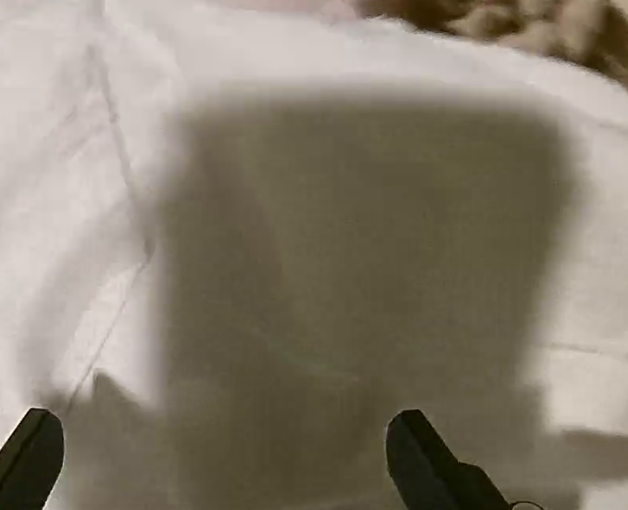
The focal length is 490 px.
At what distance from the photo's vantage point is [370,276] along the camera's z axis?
0.475 ft

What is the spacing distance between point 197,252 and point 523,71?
12.7 centimetres

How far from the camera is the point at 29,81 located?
0.149 metres

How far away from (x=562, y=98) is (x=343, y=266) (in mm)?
100

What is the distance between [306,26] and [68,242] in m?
0.109

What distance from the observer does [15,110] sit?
0.148 meters

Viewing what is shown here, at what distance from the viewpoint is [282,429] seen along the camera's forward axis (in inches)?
5.43

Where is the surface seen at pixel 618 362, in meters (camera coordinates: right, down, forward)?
(0.108, 0.035, 0.142)

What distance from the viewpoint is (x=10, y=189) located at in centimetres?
14.5

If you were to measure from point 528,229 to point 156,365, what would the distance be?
0.413ft

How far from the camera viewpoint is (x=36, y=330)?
140mm

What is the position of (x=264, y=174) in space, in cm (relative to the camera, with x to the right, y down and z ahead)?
(-1.5, -2.5, 14.8)

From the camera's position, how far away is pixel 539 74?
14.9cm

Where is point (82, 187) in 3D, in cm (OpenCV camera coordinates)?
(-7.6, -2.3, 14.6)

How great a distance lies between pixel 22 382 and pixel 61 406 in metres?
0.017

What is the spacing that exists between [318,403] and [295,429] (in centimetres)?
1.0

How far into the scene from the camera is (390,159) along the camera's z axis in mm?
148

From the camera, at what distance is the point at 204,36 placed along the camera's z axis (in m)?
0.153
